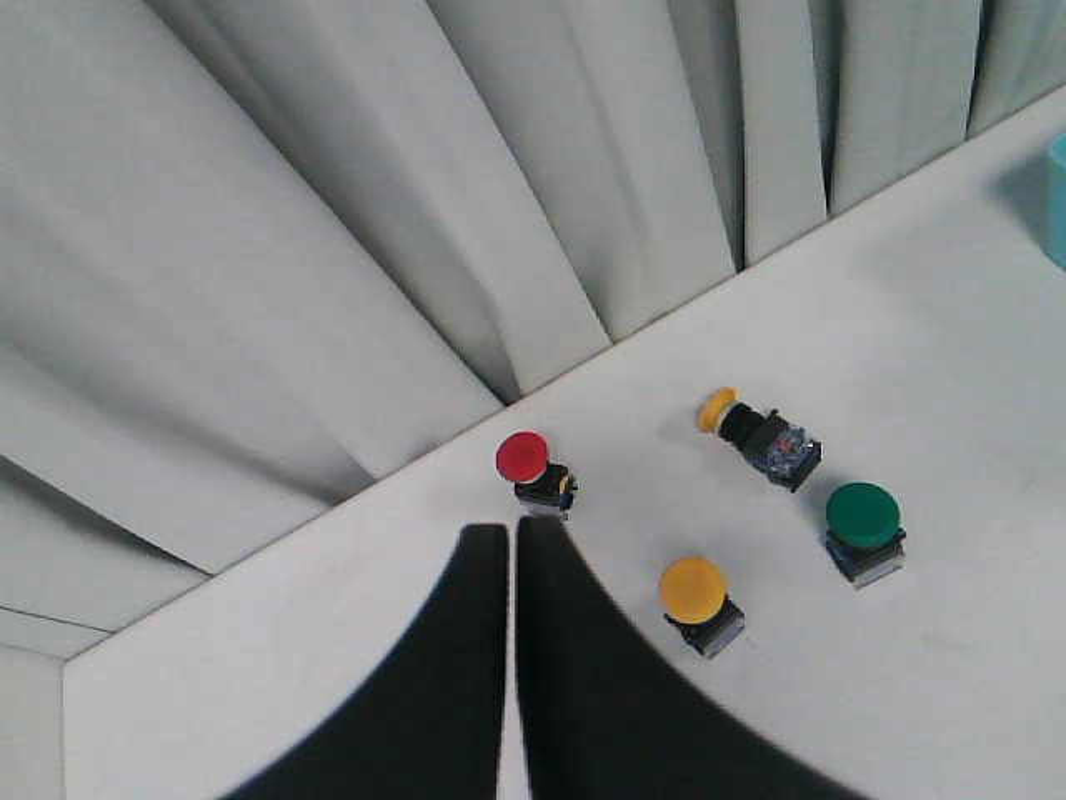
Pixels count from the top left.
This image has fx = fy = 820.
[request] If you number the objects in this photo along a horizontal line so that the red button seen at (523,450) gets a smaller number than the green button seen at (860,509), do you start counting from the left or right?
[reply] left
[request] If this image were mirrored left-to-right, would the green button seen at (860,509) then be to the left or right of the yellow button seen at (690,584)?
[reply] left
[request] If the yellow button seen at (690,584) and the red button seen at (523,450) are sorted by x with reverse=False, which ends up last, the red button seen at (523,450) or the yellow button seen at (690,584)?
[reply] the yellow button
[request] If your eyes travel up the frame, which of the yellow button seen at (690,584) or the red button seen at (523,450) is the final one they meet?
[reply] the red button
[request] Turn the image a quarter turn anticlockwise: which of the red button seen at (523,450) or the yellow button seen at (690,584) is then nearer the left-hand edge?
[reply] the red button
